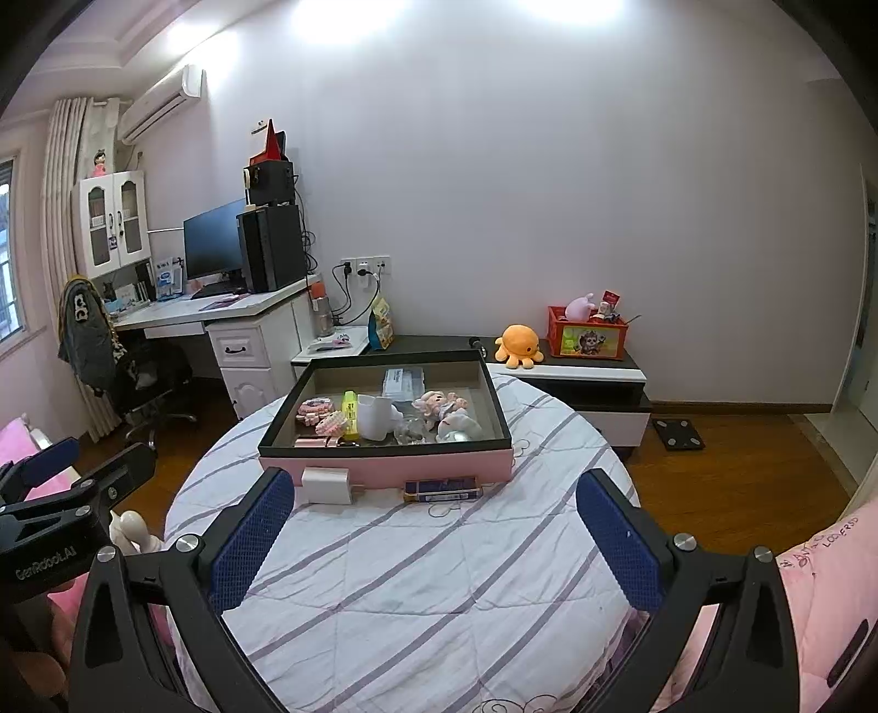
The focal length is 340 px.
Query: which one is shorter in length in real life, the white charger block located at (327, 485) or the orange plush located at (519, 342)?
1: the orange plush 2: the white charger block
Result: 2
Query: On screen, must the orange plush located at (519, 342) move down or up to reach the flat blue box located at (443, 487)?
1: down 2: up
Result: 1
Query: does moving the white cup located at (376, 419) to the striped cloth located at (439, 575) mean bringing it closer to the camera or farther from the camera?
1: closer 2: farther
Result: 1
Query: If the white cup located at (376, 419) were picked up and set down at the orange plush located at (519, 342), which way would it have moved across the image: left or right?
1: left 2: right
Result: 2
Query: The orange plush located at (519, 342) is where the white charger block located at (327, 485) has to end up. Which way does it move, left or right?
1: right 2: left
Result: 1
Query: To get the white charger block located at (327, 485) onto the orange plush located at (519, 342), is the required image direction down or up?
1: down 2: up
Result: 2
Query: If the striped cloth located at (439, 575) were slid to the white cup located at (376, 419), which way would it move in the image, down or up?
1: down 2: up
Result: 2
Query: which direction in depth does the orange plush located at (519, 342) travel to get to the white charger block located at (327, 485): farther from the camera or closer to it?
1: farther 2: closer
Result: 2
